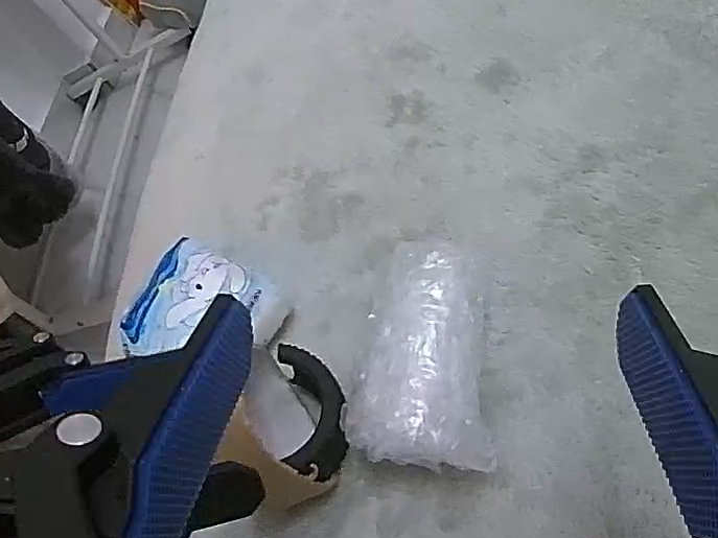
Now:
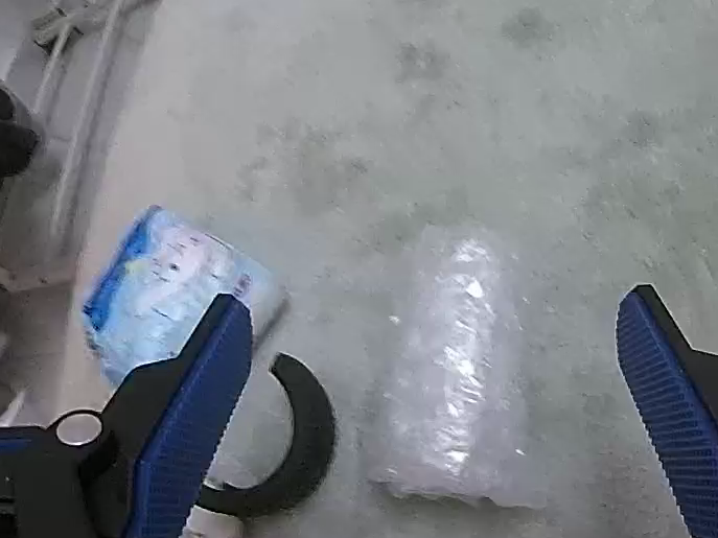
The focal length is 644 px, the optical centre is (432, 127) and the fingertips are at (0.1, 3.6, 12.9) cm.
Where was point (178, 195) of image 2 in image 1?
[203, 227]
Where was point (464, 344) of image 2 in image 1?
[424, 333]
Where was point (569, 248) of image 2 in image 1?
[524, 259]
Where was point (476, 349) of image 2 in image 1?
[433, 337]
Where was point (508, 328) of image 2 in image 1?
[461, 320]
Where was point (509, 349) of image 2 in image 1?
[461, 337]
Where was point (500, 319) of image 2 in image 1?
[454, 313]
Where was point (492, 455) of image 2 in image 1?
[445, 423]
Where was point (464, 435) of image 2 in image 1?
[420, 404]
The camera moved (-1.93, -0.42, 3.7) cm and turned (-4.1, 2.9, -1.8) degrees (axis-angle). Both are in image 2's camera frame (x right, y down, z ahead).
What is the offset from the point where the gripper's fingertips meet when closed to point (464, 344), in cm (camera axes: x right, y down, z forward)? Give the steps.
Same point in image 1: (424, 333)
Lens distortion: small
With the camera's turn undone = (424, 333) rotated by (4.1, -2.9, 1.8) degrees = (386, 283)
Disparity in x = 386 - 464 = -78 px
Pixels from centre = 386 - 432 = -46 px
Depth = (focal length × move right - pixels from centre × move ahead) / disparity = (644 × (-1.93) - (-46) × 3.7) / (-78) = (-1242.92 - (-170.2)) / (-78) = -1072.72 / (-78) = 13.8 cm
Right of the camera ≈ 0.7 cm
Down from the camera ≈ 4.8 cm
Offset = (right, down, depth) - fingertips = (0.7, 4.8, 13.8) - (0.1, 3.6, 12.9) = (0.6, 1.2, 0.9) cm
Between the fingers? maybe
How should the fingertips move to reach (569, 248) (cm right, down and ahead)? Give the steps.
Same point in image 1: (524, 259)
Lens distortion: small
With the camera's turn undone = (524, 259) rotated by (4.1, -2.9, 1.8) degrees = (487, 213)
Disparity in x = 487 - 569 = -82 px
Pixels from centre = 487 - 432 = 55 px
Depth = (focal length × move right - pixels from centre × move ahead) / disparity = (644 × (-1.93) - 55 × 3.7) / (-82) = (-1242.92 - 203.5) / (-82) = -1446.42 / (-82) = 17.6 cm
Right of the camera = (x - centre x) × depth / focal length = (569 - 432) × 17.6 / 644 = 3.7 cm
Down from the camera = (y - centre y) × depth / focal length = (248 - 127) × 17.6 / 644 = 3.3 cm
Offset = (right, down, depth) - fingertips = (3.7, 3.3, 17.6) - (0.1, 3.6, 12.9) = (3.6, -0.3, 4.7) cm
Between the fingers? no
